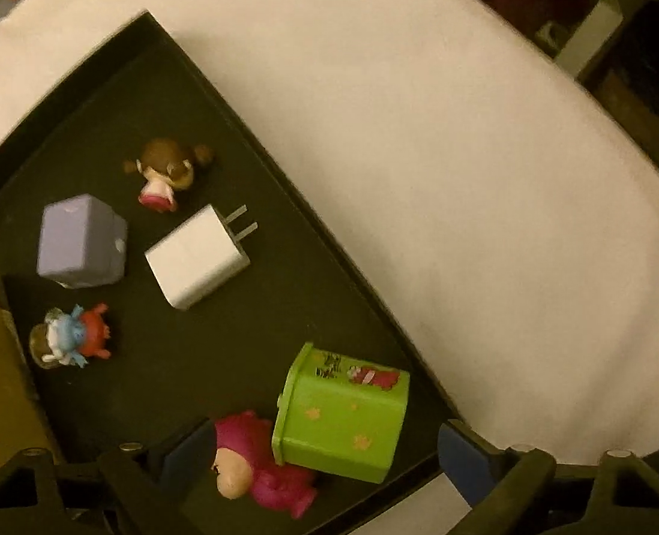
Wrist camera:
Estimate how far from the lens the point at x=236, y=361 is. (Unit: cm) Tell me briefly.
Close to 20.6 cm.
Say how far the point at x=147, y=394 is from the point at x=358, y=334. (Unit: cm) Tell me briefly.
Roughly 11.2 cm.
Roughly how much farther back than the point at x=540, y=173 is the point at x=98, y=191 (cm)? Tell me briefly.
Depth difference is 5.5 cm.
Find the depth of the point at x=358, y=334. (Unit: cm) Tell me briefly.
Maybe 19.9 cm.
